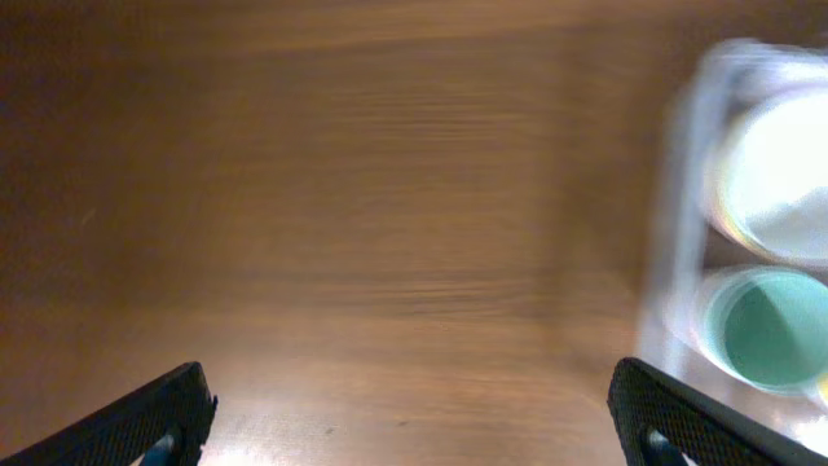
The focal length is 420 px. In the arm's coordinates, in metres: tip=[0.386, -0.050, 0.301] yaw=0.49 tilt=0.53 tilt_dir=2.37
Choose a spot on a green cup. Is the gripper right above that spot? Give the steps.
Green cup: at (766, 316)
Going straight down, the gripper lands at: (470, 284)
Offset right in the picture ≈ 0.208 m
Offset up in the picture ≈ -0.012 m
Picture right, in the arm's axes = (cos(yaw), sin(yaw)) = (cos(0.49), sin(0.49)) = (0.882, 0.471)
Picture up, in the arm's axes = (-sin(yaw), cos(yaw)) = (-0.471, 0.882)
Move = offset right × picture right + offset up × picture up = 0.208 × (0.882, 0.471) + (-0.012) × (-0.471, 0.882) = (0.189, 0.087) m
Target = tip + move = (0.386, -0.050) + (0.189, 0.087) = (0.575, 0.037) m
Length of the move = √(0.189² + 0.087²) = 0.208 m
Lined up (within 0.02 m)? 0.208 ≥ 0.02, so no
